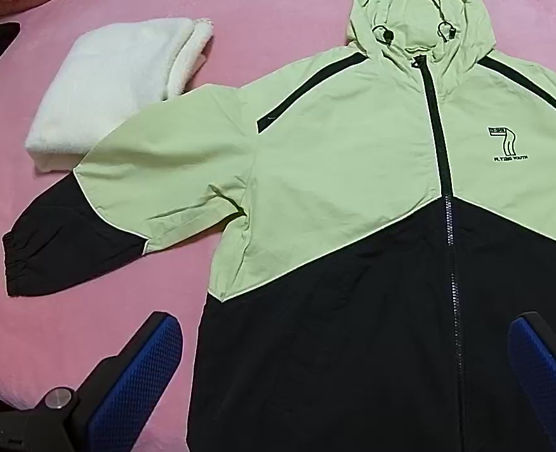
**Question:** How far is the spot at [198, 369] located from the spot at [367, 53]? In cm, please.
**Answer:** around 47.5 centimeters

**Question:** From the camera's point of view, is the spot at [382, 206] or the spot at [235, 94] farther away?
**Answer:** the spot at [235, 94]

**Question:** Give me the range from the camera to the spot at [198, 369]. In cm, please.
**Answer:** around 39.4 centimeters

